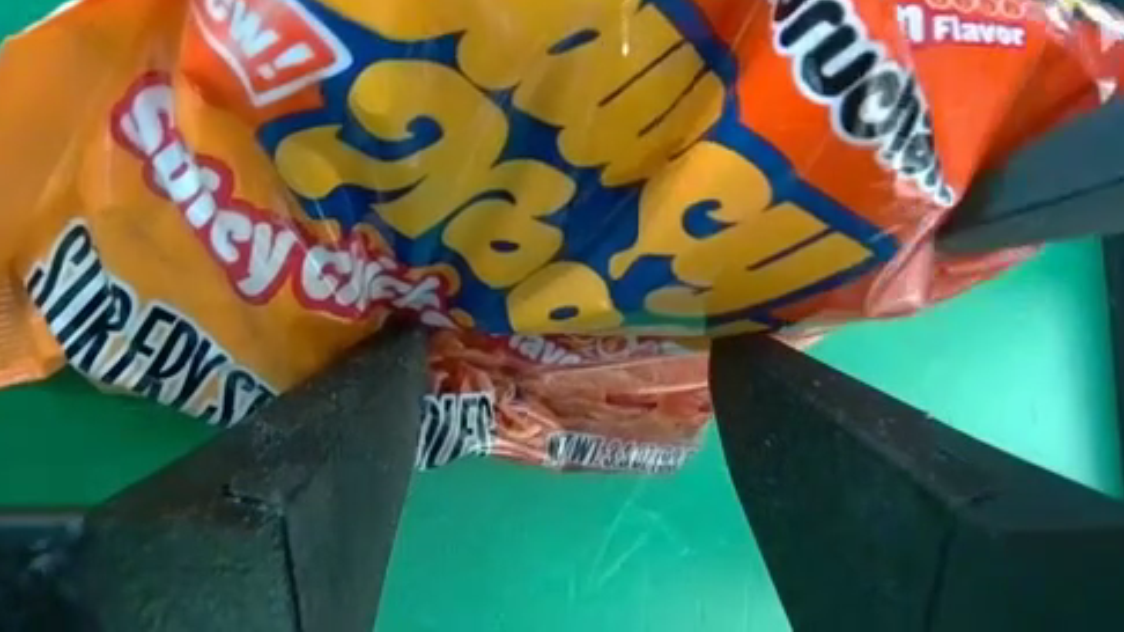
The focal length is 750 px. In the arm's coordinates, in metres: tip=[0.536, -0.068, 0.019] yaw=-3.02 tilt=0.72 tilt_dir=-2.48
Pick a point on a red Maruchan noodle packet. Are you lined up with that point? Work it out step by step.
Red Maruchan noodle packet: at (533, 77)
Where the gripper would land if lowered straight down: (566, 353)
Offset right in the picture ~ -0.028 m
Offset up in the picture ~ 0.033 m
Picture right, in the arm's axes = (cos(yaw), sin(yaw)) = (cos(-3.02), sin(-3.02)) = (-0.993, -0.121)
Picture up, in the arm's axes = (-sin(yaw), cos(yaw)) = (0.121, -0.993)
Move = offset right * picture right + offset up * picture up = -0.028 * (-0.993, -0.121) + 0.033 * (0.121, -0.993) = (0.032, -0.029) m
New position = tip + move = (0.536, -0.068) + (0.032, -0.029) = (0.568, -0.097) m
Distance to move = sqrt(0.032**2 + (-0.029)**2) = 0.043 m
Lined up (within 0.02 m)? 0.043 >= 0.02, so no
